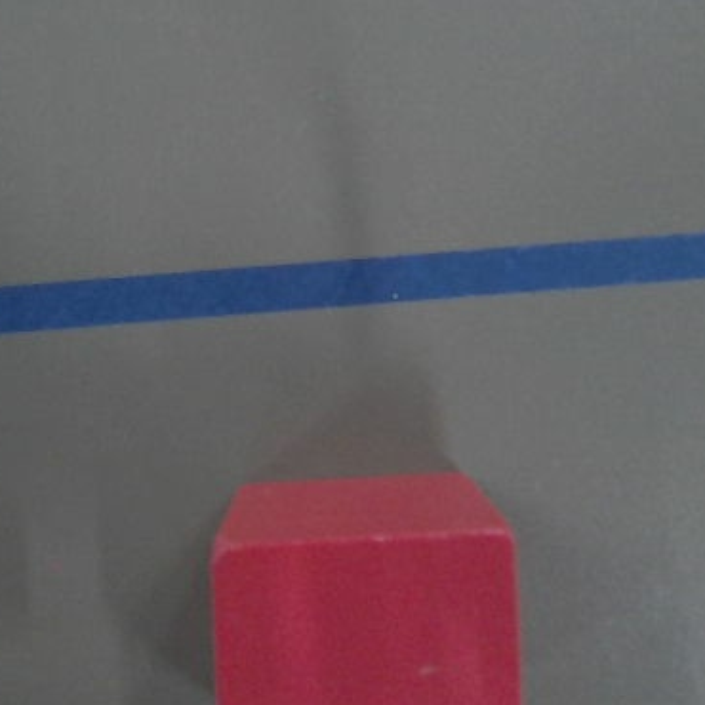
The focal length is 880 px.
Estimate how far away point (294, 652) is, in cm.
14.4
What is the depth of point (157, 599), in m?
0.19
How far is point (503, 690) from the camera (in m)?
0.15
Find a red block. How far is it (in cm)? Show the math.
Location: (368, 603)
Edges: (215, 615), (518, 605)
Apparent size = sqrt((518 - 215)^2 + (615 - 605)^2) = 303 px
True size: about 5.0 cm
Distance from the camera = focal length * true size / apparent size = 880 * 5.0 / 303 = 14.5 cm
